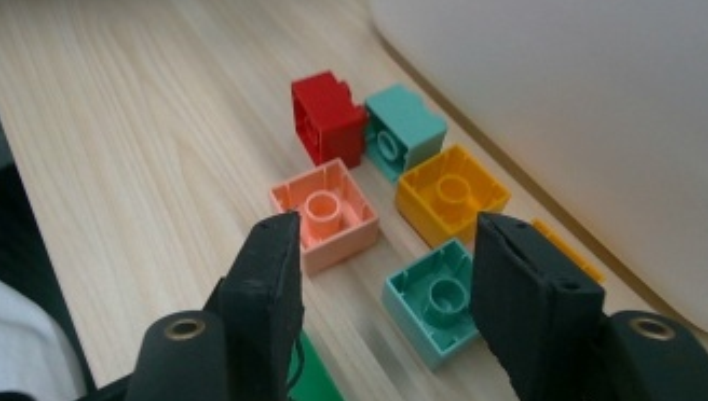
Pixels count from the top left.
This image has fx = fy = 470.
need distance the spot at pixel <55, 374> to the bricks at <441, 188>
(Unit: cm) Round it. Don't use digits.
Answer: seventeen centimetres
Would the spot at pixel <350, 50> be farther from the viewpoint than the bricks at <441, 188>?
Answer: yes
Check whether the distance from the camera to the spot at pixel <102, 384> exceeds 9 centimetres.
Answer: yes
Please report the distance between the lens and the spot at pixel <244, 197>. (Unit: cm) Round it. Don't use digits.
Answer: twenty centimetres
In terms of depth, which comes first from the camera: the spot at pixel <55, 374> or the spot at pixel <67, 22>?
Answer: the spot at pixel <55, 374>
